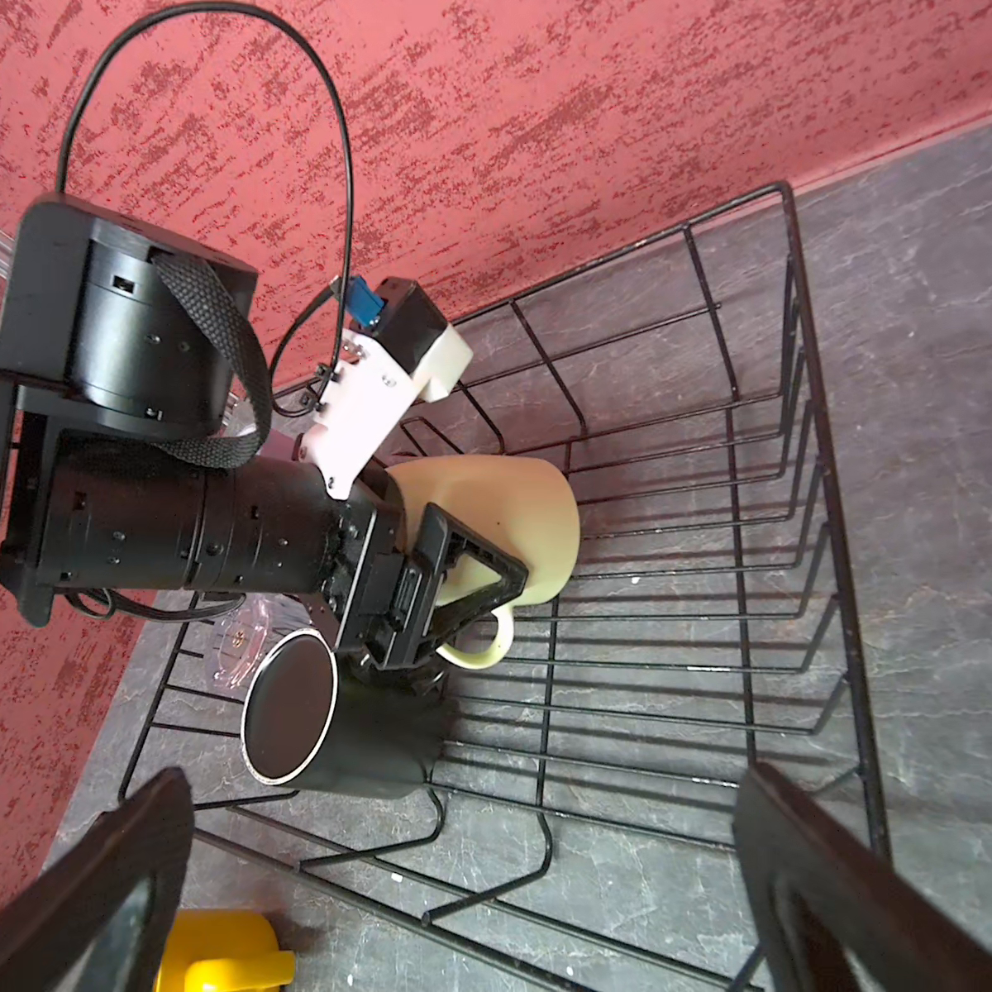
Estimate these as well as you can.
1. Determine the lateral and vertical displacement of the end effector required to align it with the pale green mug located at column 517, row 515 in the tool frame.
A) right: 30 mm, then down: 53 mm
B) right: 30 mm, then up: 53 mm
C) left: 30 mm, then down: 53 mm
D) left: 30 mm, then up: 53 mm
A
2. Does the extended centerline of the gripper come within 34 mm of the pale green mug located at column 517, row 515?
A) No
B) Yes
A
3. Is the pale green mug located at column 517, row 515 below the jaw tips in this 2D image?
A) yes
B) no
B
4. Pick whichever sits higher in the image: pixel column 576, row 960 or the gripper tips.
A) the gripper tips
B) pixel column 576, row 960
A
